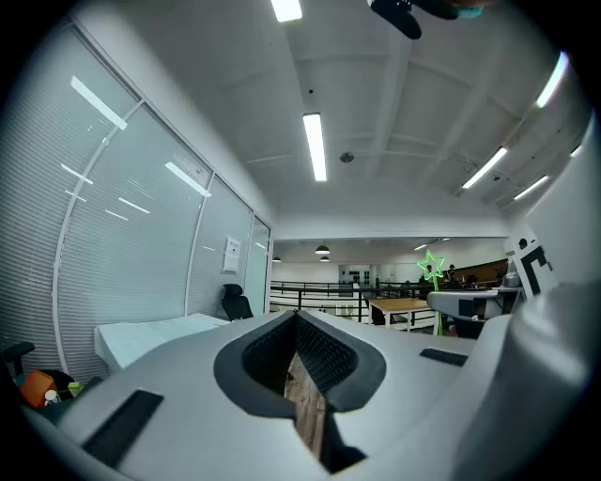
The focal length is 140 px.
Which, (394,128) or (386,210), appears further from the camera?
(386,210)

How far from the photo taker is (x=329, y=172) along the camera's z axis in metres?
3.336

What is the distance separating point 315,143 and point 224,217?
1563mm

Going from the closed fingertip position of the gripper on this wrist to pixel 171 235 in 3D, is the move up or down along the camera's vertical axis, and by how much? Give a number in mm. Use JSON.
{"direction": "up", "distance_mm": 102}

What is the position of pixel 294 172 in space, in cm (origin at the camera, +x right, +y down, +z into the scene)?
(-10.2, -163.3, 319.8)

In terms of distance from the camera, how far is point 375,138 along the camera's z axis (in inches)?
88.09

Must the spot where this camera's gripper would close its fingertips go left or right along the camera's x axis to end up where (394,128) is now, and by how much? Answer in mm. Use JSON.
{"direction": "right", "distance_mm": 1785}

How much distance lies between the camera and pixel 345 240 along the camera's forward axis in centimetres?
341.2

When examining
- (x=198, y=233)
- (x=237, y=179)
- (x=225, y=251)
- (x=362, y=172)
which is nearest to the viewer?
(x=198, y=233)

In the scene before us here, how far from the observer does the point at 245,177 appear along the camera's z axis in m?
2.242

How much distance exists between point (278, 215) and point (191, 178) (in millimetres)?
2572

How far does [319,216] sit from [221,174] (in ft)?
8.024

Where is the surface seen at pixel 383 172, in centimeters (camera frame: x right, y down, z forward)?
(216.5, -174.7, 311.1)

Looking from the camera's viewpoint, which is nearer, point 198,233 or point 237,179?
point 198,233

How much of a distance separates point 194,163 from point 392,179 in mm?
4337

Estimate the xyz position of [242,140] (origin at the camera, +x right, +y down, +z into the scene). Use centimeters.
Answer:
(-95.8, -172.4, 205.3)

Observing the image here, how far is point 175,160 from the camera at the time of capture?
0.988m

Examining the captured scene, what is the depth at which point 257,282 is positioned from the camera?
2778 millimetres

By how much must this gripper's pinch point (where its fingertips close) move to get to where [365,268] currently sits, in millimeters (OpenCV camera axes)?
(2798, 1099, 5462)

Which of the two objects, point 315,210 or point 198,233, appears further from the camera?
point 315,210

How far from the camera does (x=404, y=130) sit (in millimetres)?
1915

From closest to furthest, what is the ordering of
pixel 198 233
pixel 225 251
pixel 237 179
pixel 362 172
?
pixel 198 233
pixel 225 251
pixel 237 179
pixel 362 172

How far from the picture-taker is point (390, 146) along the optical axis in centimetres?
234.5

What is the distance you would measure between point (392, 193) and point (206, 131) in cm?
420.6

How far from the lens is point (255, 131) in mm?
2123

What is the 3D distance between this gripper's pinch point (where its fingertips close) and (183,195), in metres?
1.617

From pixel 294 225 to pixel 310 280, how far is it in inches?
118.58
